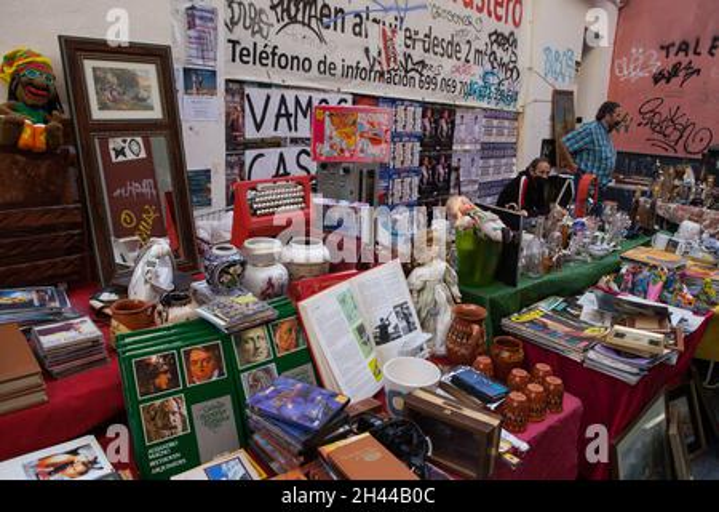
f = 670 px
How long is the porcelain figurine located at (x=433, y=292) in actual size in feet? Best guess, 1.1 feet.
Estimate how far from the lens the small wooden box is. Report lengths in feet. I'd say 4.5 feet.
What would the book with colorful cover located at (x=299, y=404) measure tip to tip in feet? Somewhere around 0.6 feet.
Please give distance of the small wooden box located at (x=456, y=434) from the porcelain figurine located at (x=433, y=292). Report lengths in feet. 1.7 feet
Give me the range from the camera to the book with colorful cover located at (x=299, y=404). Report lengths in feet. It's about 4.4 feet away.
